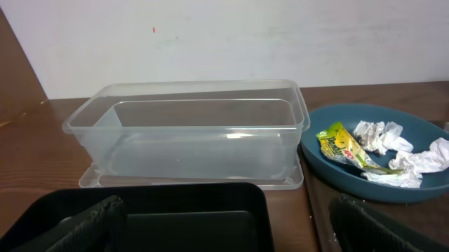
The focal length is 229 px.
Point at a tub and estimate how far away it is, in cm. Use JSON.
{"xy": [189, 133], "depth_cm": 27.2}
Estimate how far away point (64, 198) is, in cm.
28.1
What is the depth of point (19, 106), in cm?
57.5
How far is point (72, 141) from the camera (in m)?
0.454
